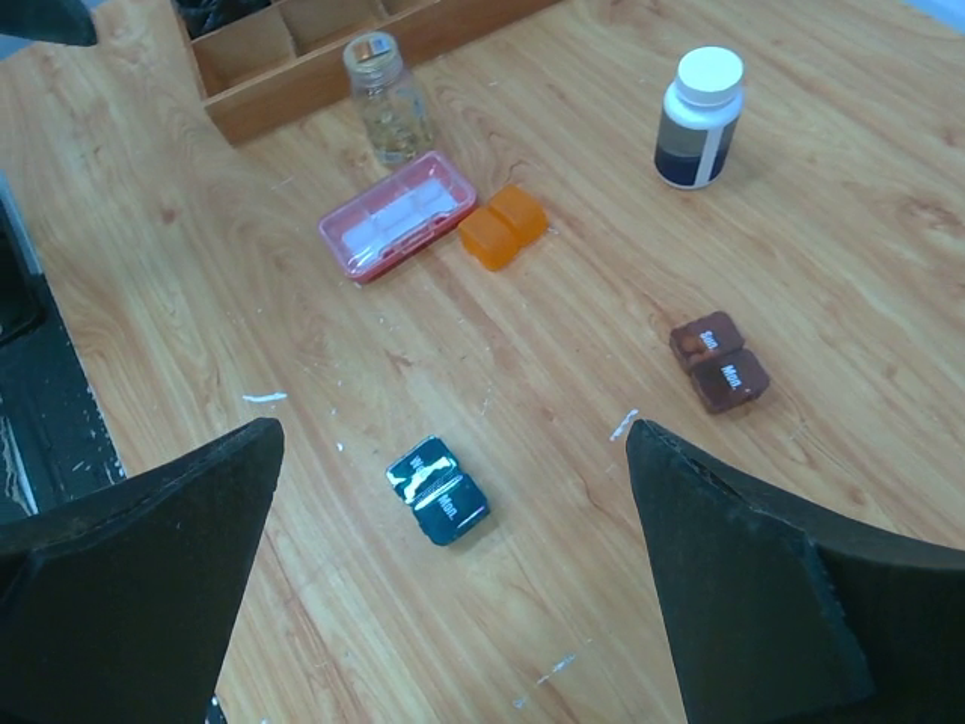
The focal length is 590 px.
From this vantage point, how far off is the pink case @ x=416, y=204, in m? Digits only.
0.456
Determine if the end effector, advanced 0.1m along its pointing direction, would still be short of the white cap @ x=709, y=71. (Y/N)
Y
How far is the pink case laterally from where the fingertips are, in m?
left: 0.041
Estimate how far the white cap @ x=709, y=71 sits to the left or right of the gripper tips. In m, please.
right: 0.151
